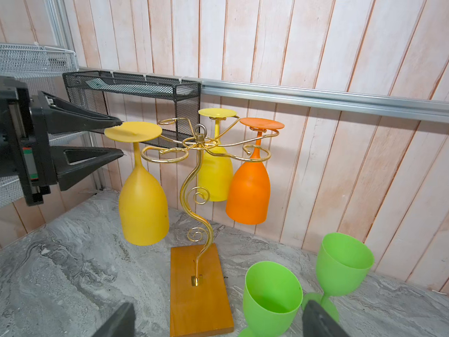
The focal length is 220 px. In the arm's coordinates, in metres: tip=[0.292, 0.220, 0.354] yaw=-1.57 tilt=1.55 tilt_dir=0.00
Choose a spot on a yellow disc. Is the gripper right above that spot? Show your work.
Yellow disc: at (137, 131)
Going straight down, the gripper lands: below the image
Offset right in the image ≈ -0.114 m
Offset up in the image ≈ 0.237 m
Image right, in the arm's axes = (cos(yaw), sin(yaw)) = (cos(-1.57), sin(-1.57)) = (0.001, -1.000)
Image up, in the arm's axes = (-sin(yaw), cos(yaw)) = (1.000, 0.001)
Move = offset right * image right + offset up * image up = -0.114 * (0.001, -1.000) + 0.237 * (1.000, 0.001) = (0.237, 0.114) m
Goal = tip + move = (0.292, 0.220) + (0.237, 0.114) = (0.529, 0.334) m
Distance to move = sqrt(0.237^2 + 0.114^2) = 0.263 m
Lined up (within 0.02 m)? 0.263 >= 0.02, so no
